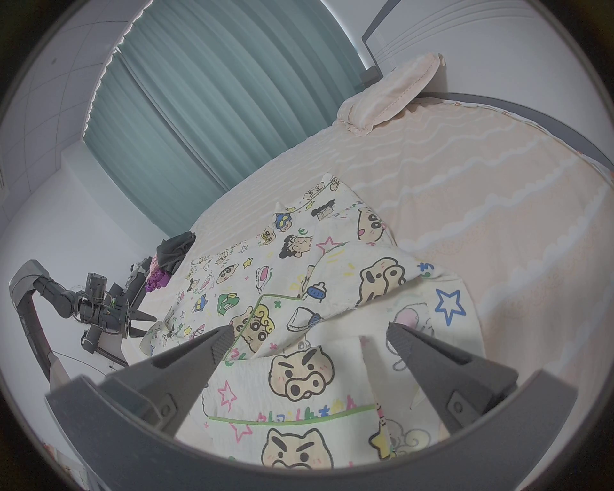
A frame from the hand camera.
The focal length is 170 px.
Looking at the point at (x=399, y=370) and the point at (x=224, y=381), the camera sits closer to the point at (x=399, y=370).
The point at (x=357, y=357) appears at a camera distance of 9.7 cm.
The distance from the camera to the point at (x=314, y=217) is 26.5 cm.
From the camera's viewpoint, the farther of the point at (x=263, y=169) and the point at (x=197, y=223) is the point at (x=197, y=223).
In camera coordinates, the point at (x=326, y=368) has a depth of 10.1 cm.
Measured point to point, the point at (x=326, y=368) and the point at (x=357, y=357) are 2.4 cm apart.
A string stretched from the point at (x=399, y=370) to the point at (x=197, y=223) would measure 157.9 cm.
